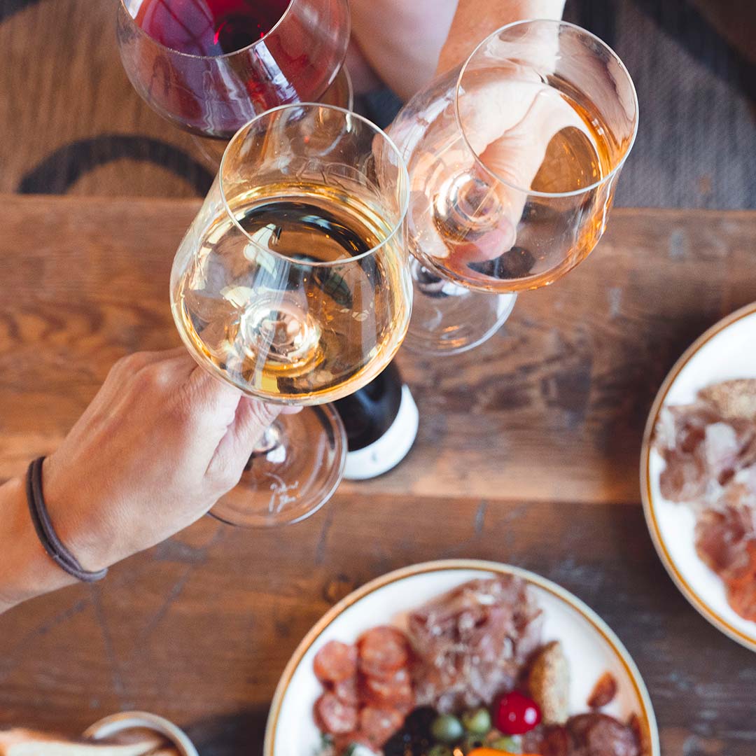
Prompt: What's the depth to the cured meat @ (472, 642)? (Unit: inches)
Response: 26.4 inches

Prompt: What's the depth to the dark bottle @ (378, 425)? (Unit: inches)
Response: 27.1 inches

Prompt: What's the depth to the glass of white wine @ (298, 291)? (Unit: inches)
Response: 18.6 inches

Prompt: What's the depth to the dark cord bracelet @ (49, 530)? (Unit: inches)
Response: 22.6 inches

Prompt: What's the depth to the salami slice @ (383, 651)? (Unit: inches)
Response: 26.3 inches

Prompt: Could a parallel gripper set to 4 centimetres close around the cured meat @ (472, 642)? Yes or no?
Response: no

